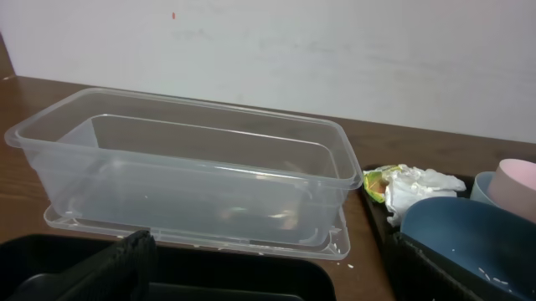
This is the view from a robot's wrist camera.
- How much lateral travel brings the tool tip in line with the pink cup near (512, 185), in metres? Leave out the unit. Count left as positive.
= -0.284
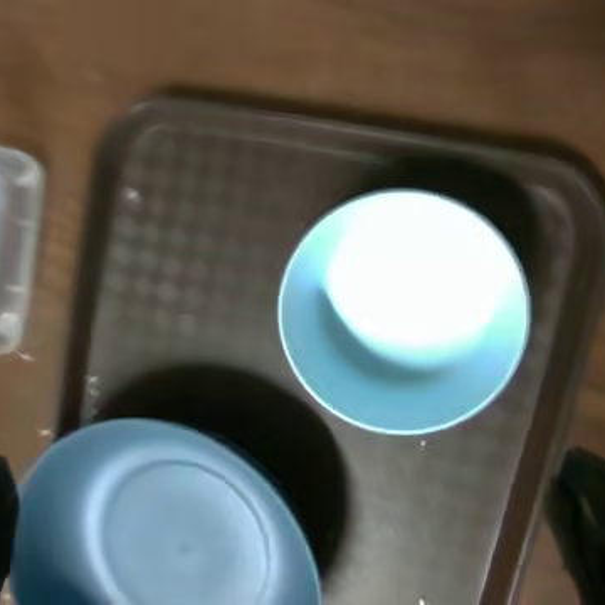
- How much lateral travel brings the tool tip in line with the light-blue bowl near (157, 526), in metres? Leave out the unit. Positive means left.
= 0.080
